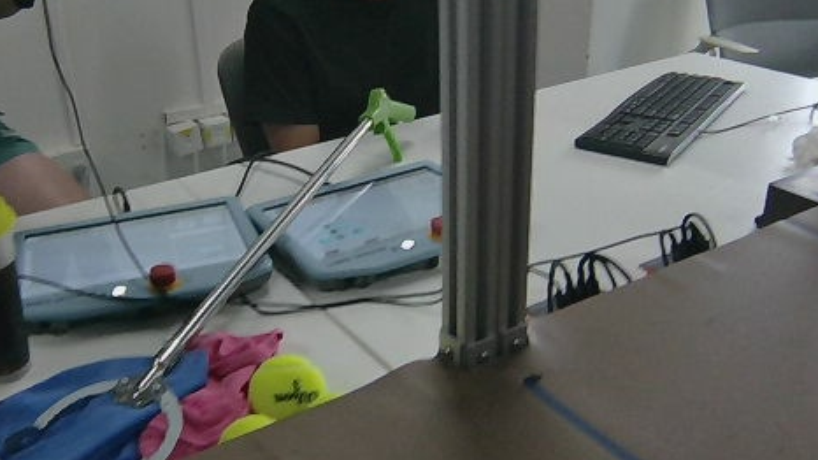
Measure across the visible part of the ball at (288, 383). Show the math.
Actual size ≈ 6.6 cm
Edge pixels: (248, 397), (319, 373)
Apparent size = √((319 - 248)² + (397 - 373)²) = 75 px
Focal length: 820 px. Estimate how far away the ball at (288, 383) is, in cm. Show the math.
Depth = focal length × actual size / apparent size = 820 × 6.6 / 75 = 72.2 cm
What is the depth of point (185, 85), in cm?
257.3
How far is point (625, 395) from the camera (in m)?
0.590
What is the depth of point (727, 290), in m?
0.708
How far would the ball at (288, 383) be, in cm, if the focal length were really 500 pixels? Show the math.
Depth = focal length × actual size / apparent size = 500 × 6.6 / 75 = 44.0 cm
